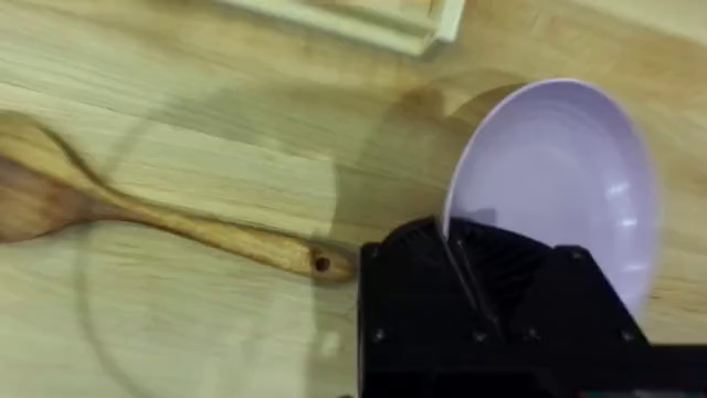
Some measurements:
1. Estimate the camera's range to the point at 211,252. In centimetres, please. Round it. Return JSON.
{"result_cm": 25}
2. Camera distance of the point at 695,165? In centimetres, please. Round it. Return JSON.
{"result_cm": 28}
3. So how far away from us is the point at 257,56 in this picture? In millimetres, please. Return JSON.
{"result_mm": 242}
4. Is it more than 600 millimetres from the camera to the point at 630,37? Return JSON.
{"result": false}
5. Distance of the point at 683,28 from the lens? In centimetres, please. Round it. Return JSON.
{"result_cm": 27}
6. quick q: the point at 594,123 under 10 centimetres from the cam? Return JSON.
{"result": false}
